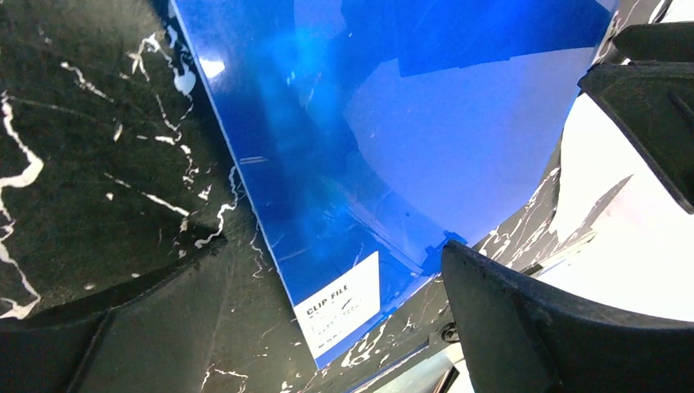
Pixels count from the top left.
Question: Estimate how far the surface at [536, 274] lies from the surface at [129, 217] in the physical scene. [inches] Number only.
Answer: 23.3

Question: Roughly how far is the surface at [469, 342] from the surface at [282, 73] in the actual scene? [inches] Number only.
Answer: 4.2

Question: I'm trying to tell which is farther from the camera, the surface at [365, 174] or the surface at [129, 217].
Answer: surface at [365, 174]

